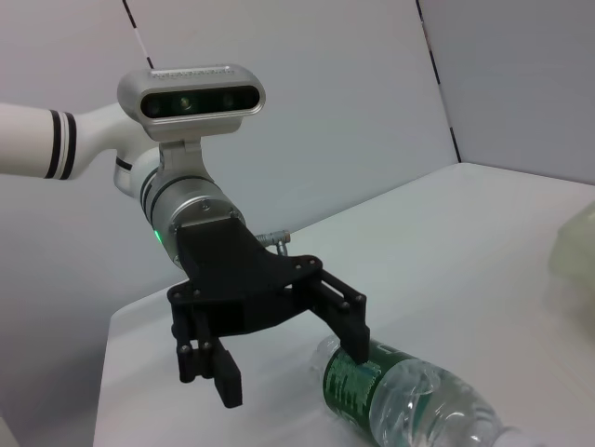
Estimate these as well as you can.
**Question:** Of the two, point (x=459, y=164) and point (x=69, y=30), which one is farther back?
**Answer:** point (x=459, y=164)

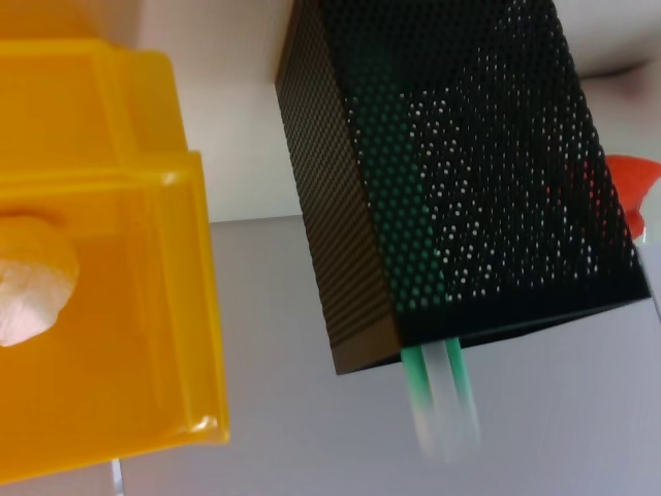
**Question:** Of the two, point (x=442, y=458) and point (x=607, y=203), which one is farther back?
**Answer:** point (x=442, y=458)

